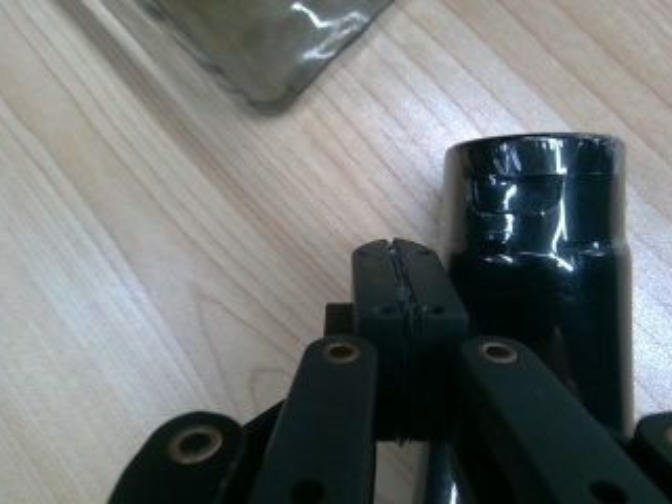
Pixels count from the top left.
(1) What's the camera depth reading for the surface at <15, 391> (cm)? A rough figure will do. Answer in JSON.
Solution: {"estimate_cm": 15}
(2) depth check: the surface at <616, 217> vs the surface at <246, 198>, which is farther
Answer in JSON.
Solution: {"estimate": "surface at <246, 198>"}
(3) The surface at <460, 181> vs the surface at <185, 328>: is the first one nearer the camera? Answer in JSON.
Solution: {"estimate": true}
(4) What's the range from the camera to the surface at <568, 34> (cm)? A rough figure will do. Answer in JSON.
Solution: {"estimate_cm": 12}
